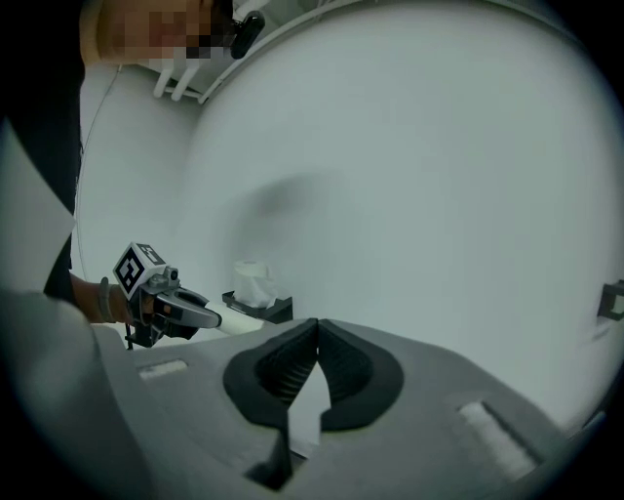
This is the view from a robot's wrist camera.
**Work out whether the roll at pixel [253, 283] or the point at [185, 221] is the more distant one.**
the point at [185, 221]

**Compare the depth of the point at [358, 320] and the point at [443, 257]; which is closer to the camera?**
the point at [443, 257]

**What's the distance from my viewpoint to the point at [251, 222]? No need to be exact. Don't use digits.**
four hundred fifty millimetres

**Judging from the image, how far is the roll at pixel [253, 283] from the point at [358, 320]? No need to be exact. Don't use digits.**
two hundred forty-seven millimetres

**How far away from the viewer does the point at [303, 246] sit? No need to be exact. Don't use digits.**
three hundred fifty-eight millimetres

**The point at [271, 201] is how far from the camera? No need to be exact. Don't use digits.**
four hundred nine millimetres

